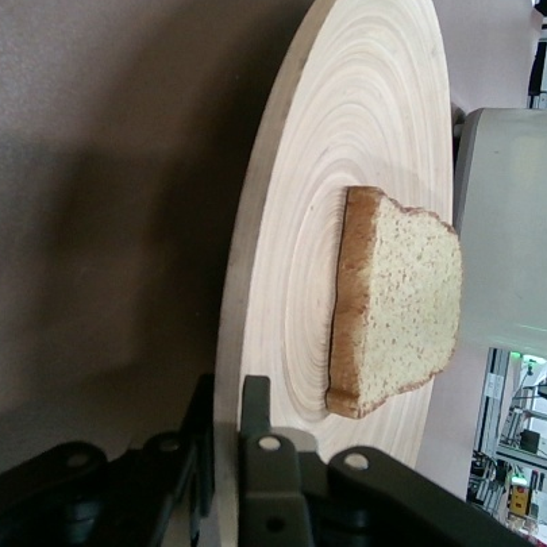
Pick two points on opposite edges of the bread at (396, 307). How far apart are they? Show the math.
True size ≈ 10.2 cm
Endpoints: (386, 400), (407, 208)
Apparent size = √((407 - 386)² + (400 - 208)²) = 193 px
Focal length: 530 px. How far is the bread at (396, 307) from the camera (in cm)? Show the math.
Depth = focal length × true size / apparent size = 530 × 10.2 / 193 = 28.0 cm
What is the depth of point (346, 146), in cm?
24.4
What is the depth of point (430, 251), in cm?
30.1
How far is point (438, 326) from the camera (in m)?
0.320
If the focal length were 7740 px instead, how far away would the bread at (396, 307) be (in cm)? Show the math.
Depth = focal length × true size / apparent size = 7740 × 10.2 / 193 = 409.1 cm
